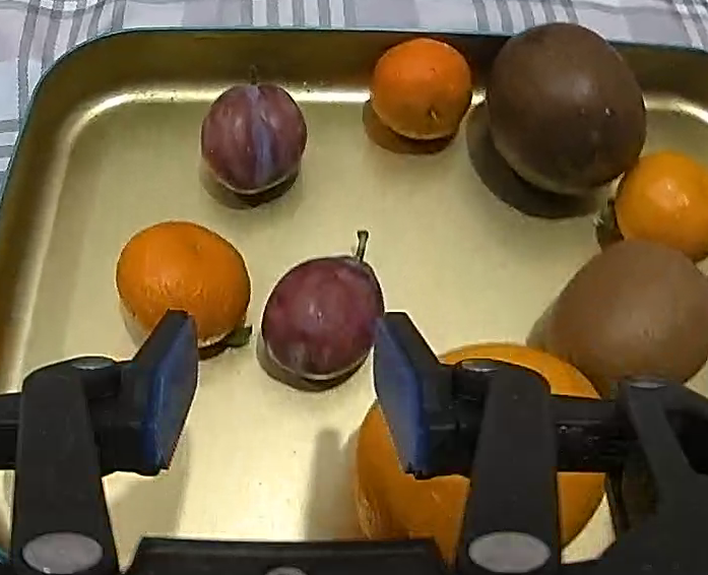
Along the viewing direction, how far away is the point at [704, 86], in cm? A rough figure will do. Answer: Looks like 31 cm.
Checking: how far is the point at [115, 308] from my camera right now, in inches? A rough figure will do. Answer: Its depth is about 10 in.
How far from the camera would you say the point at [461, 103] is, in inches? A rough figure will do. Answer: Somewhere near 11 in.
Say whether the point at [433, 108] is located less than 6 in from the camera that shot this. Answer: No.
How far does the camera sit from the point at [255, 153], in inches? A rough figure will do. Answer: 10 in or so.
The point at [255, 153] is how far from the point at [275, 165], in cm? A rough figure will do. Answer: 1 cm or so.
